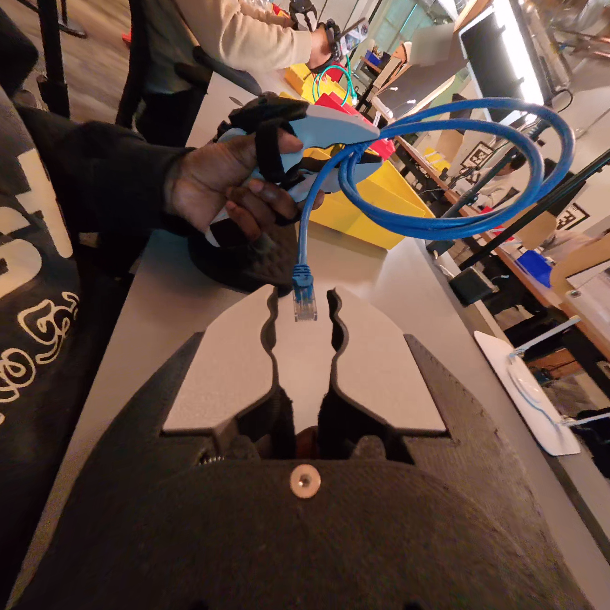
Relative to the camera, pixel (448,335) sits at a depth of 45.5 centimeters.
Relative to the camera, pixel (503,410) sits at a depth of 40.2 centimeters.
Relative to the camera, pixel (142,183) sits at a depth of 21.1 centimeters.
